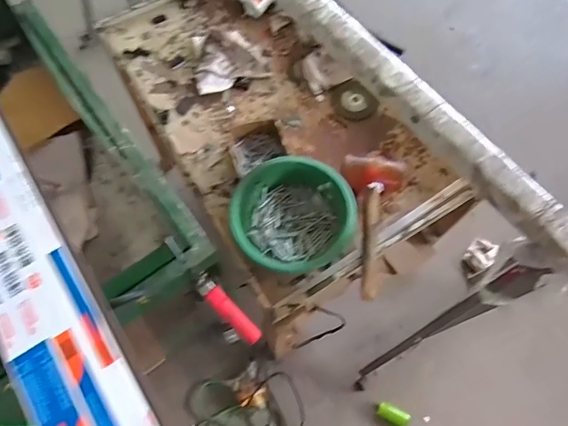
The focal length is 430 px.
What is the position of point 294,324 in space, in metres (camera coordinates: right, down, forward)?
(0.028, 0.303, 1.171)

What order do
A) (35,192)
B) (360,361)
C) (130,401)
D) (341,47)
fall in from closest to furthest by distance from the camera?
(130,401) → (35,192) → (341,47) → (360,361)

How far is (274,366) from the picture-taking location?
1.284 m

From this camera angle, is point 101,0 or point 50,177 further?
point 101,0

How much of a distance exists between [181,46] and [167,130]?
0.777ft

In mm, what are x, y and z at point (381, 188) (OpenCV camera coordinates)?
(187, -47, 824)

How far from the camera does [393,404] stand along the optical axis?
122.9cm

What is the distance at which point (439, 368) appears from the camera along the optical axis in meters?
1.147

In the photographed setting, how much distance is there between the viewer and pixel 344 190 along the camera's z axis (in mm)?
811

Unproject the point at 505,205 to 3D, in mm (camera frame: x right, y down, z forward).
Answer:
(326, -11, 630)

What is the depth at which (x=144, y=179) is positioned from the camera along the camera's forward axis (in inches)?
30.42

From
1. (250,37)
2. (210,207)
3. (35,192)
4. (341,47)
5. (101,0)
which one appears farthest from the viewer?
(101,0)

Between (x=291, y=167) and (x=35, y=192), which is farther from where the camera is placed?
(x=291, y=167)

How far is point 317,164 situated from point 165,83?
45.1 centimetres

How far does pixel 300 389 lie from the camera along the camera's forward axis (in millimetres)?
1280

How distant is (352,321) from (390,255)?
0.883 feet

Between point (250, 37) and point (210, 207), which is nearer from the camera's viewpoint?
point (210, 207)

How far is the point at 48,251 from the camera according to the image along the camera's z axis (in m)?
0.531

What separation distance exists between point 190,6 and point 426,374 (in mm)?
1156

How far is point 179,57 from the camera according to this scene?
104.0 centimetres

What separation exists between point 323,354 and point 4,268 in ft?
3.456

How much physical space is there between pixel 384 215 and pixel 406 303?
52.3cm

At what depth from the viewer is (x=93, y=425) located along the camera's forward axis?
1.476ft
